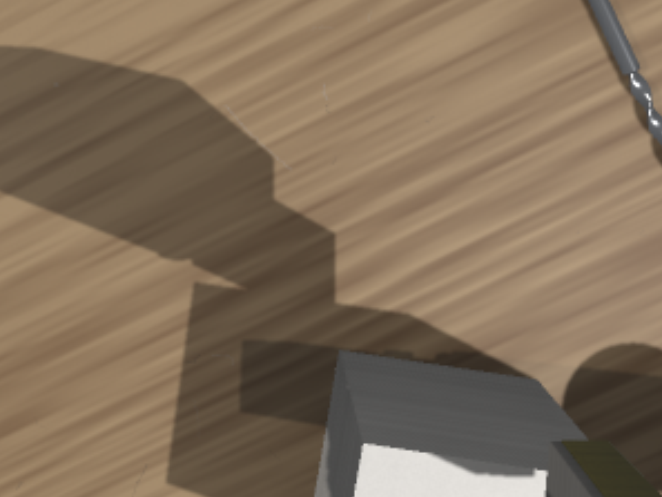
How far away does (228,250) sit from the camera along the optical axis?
7.97 inches

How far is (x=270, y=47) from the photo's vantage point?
19.2cm

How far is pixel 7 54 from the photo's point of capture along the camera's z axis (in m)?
0.187

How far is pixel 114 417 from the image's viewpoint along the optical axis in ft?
0.689

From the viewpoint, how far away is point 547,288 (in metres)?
0.211

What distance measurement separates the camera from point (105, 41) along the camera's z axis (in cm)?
18.8

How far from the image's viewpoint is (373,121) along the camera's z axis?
19.8 cm

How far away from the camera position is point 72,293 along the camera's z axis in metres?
0.202

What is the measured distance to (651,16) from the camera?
198 millimetres
